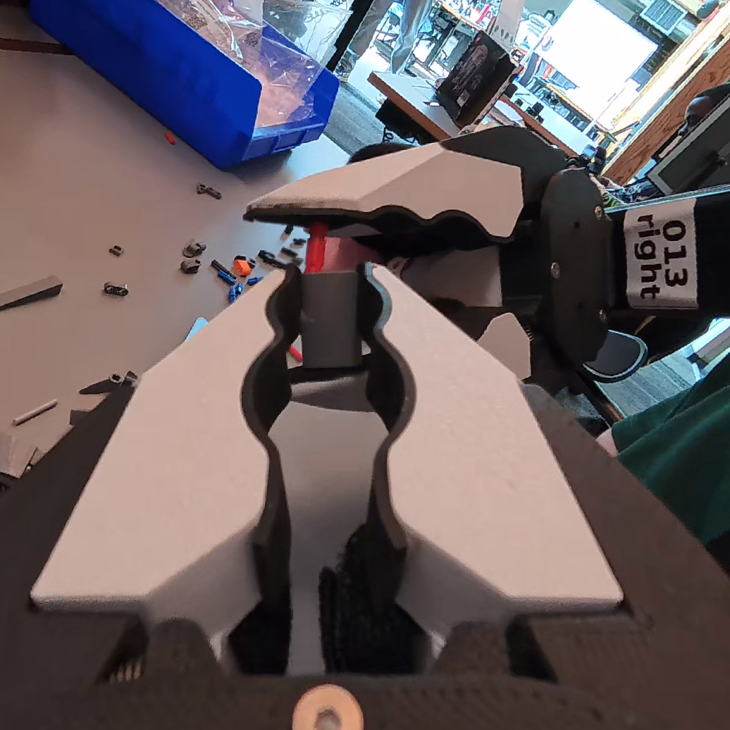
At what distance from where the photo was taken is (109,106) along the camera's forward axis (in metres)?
0.526

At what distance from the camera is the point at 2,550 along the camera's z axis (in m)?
0.067

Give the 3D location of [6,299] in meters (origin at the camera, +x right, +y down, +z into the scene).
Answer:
(-0.204, -0.038, 0.307)

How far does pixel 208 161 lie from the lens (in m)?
0.567

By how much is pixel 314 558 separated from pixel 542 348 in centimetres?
18.5

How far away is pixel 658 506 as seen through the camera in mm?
77

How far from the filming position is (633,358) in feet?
1.873

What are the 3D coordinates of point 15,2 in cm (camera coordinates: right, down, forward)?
(-37.0, -38.4, 55.4)

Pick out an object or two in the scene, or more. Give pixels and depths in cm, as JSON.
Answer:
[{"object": "blue bin", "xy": [168, 65], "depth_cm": 52.5}, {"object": "red pin", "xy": [318, 244], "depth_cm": 14.1}]

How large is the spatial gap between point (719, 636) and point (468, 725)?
1.21 inches

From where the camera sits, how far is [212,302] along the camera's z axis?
0.419 m

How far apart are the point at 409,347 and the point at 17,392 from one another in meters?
0.258

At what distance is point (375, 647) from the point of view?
286mm

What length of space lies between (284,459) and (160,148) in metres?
0.351

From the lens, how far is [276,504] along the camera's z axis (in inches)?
2.98
